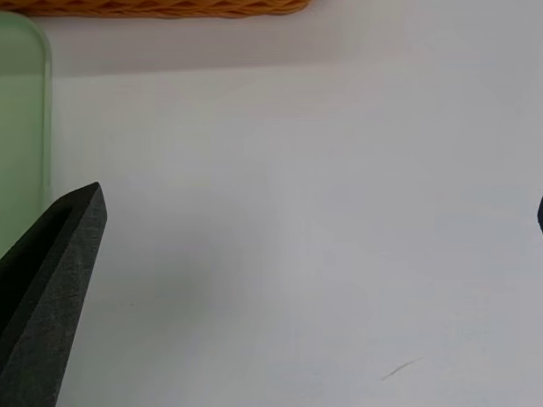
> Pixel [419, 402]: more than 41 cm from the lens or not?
No.
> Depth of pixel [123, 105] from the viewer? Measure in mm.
Its depth is about 373 mm.
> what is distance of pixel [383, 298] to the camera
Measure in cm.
I'd estimate 34.4 cm.
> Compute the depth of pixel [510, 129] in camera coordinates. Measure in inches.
15.3 in or so.
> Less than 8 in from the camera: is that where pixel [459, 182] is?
No.
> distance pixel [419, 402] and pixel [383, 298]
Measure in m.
approx 0.063 m
